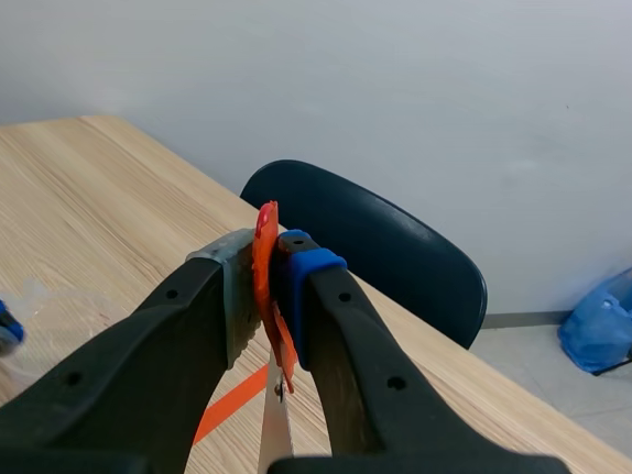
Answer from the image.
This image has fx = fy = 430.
Along the camera's viewing axis, the surface at 585,237 is 151.6 centimeters out.
Along the camera's viewing axis, the surface at 395,269 is 65.4 centimeters out.
Along the camera's viewing axis, the surface at 41,286 is 48.3 centimeters out.
